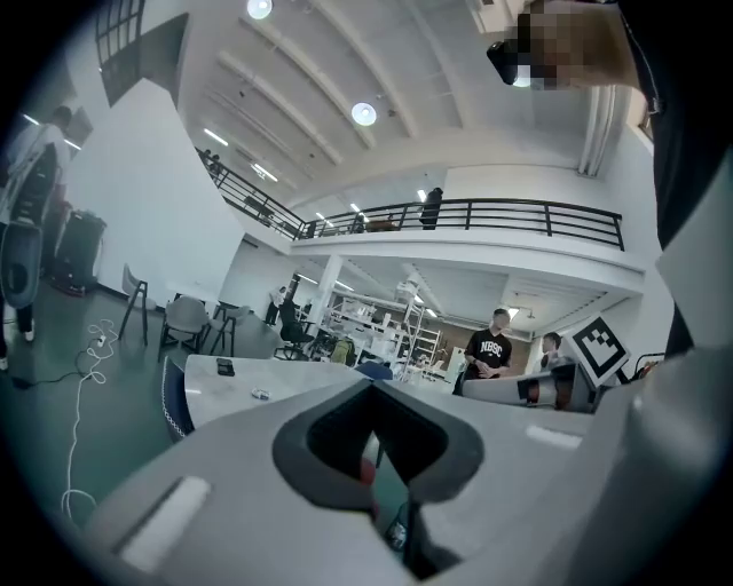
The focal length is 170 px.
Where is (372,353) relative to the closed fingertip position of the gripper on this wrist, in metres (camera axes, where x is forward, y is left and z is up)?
(2.479, -0.049, -0.848)

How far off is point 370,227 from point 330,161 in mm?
3722

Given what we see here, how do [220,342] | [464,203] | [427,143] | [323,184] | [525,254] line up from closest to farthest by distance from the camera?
[525,254] < [220,342] < [464,203] < [427,143] < [323,184]

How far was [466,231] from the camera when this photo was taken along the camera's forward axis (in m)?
2.150

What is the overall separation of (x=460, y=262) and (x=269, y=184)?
8449mm

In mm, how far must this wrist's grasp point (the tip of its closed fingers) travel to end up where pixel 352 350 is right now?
2313

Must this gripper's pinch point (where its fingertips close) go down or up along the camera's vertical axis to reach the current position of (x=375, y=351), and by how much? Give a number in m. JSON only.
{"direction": "down", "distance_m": 0.828}

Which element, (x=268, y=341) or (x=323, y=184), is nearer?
(x=268, y=341)

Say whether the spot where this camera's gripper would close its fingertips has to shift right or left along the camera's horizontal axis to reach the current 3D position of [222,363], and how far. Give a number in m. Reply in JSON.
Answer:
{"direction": "left", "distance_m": 0.685}

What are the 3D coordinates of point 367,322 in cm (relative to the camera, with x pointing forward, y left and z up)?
(282.0, 3.4, -45.3)

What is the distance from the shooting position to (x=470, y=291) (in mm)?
3645

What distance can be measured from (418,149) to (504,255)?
352.0cm

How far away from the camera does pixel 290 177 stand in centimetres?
623.8

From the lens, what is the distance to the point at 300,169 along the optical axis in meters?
5.642

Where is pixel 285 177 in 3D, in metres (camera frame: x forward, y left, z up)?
(6.204, 3.581, 5.034)

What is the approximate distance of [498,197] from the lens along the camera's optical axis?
2.299m

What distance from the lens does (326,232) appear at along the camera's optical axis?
4.854 m

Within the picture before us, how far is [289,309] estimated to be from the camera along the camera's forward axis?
3.182 meters

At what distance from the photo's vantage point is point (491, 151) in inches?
96.40

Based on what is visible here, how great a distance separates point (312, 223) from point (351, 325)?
4.072 metres

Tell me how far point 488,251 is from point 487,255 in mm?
69

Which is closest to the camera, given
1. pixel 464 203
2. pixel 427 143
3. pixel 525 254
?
pixel 525 254

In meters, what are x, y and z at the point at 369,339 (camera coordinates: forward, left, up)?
(2.748, -0.004, -0.724)

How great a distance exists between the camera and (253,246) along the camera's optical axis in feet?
16.117

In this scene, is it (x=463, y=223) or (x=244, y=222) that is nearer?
(x=463, y=223)

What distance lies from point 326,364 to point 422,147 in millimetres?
4990

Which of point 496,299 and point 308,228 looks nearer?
point 496,299
